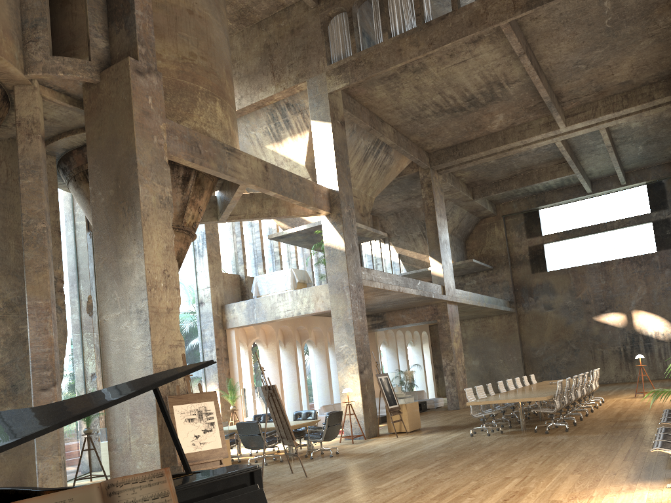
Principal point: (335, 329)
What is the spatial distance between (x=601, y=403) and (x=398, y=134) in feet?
34.0

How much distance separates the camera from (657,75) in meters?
16.9

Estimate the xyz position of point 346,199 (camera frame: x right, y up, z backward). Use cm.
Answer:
(29, 334, -1478)

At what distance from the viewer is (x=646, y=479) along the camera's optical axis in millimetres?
6609

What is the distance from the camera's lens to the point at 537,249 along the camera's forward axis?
28.2m

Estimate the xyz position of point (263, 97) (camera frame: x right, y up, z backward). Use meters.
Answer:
(-1.97, 6.37, -15.79)

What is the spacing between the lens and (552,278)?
27.8 meters

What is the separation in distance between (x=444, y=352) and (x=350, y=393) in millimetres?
7354

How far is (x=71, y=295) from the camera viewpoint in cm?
3863

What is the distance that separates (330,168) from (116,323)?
26.3ft

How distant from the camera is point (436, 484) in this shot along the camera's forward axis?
763 cm

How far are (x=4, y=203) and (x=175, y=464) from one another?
581 cm

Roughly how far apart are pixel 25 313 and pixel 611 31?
14.8 metres

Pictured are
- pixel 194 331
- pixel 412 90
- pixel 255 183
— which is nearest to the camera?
pixel 255 183

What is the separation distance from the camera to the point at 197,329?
56799 mm

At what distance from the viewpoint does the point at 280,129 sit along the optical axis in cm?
1649

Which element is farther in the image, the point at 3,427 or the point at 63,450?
the point at 63,450

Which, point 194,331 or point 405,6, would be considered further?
point 194,331

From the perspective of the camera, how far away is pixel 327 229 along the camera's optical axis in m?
14.6

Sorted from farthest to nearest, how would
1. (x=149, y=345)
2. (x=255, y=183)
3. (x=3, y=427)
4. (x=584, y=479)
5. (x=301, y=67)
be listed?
1. (x=301, y=67)
2. (x=255, y=183)
3. (x=149, y=345)
4. (x=584, y=479)
5. (x=3, y=427)

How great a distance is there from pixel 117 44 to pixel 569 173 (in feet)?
65.0

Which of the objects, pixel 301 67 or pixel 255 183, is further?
pixel 301 67

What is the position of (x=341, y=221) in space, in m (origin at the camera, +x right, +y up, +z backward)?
(0.14, 2.72, -14.43)
